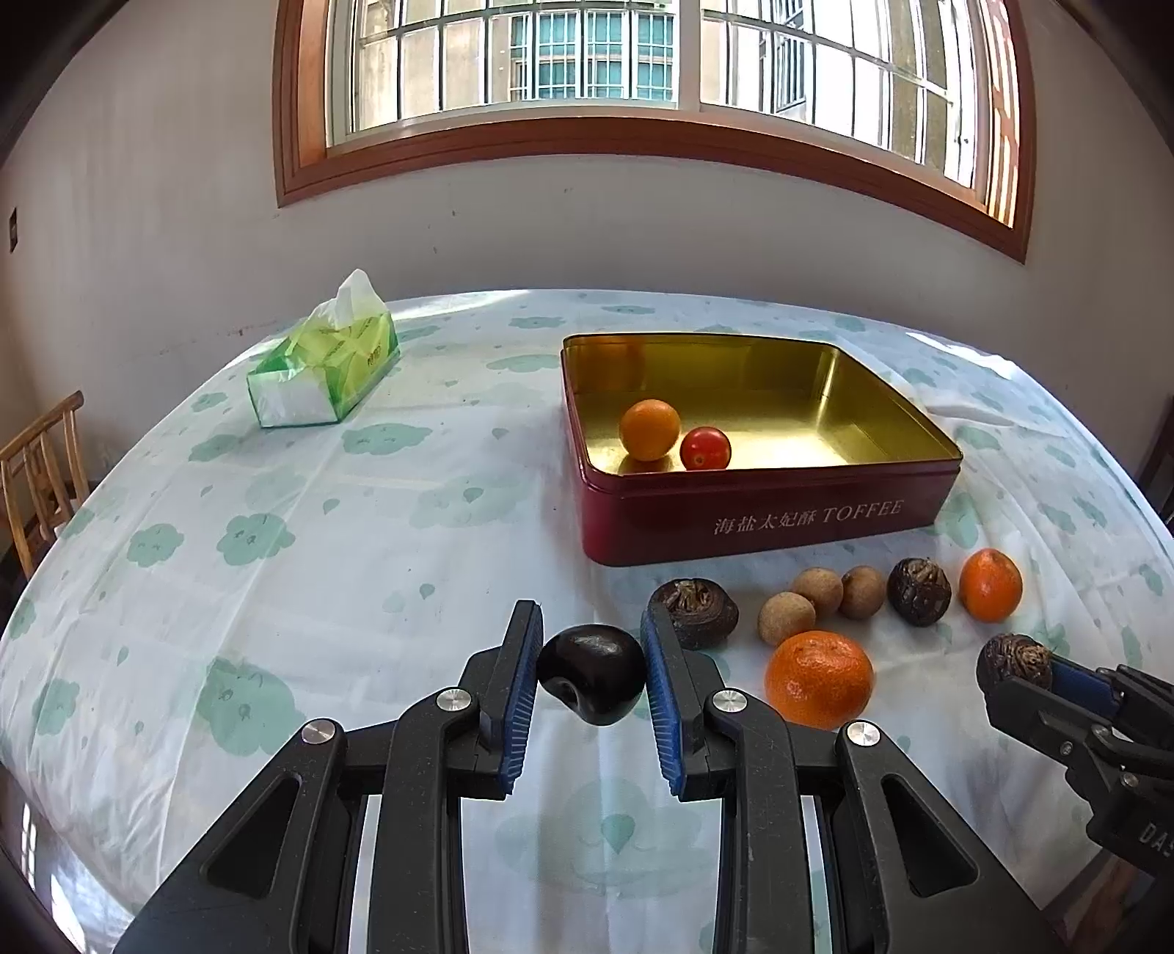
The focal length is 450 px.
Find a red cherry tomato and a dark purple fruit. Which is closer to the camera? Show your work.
Red cherry tomato: at (703, 448), depth ≈ 25.1 cm
Dark purple fruit: at (593, 667), depth ≈ 10.0 cm
Depths: 10.0 < 25.1
Closer: dark purple fruit
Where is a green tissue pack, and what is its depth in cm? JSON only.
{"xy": [336, 352], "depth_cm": 31.1}
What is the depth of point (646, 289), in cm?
69.8
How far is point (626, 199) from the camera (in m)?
0.605
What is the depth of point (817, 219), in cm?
58.6
